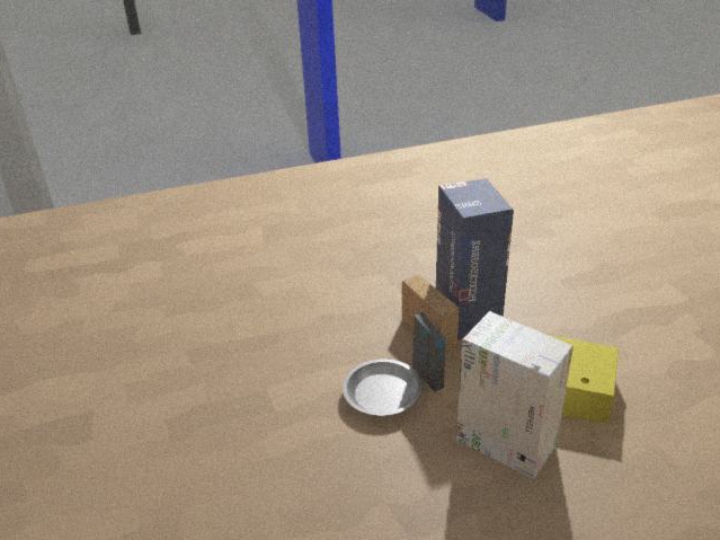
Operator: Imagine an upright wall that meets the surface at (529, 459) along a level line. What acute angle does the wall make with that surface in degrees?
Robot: 0
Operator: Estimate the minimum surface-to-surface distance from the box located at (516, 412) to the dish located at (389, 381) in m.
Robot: 0.04
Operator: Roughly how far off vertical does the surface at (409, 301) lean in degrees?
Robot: 0
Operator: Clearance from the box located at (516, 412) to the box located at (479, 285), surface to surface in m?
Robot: 0.09
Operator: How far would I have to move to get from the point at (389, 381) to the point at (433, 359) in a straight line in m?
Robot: 0.05
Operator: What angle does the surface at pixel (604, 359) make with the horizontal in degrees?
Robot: 0
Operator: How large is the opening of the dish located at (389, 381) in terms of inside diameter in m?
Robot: 0.06
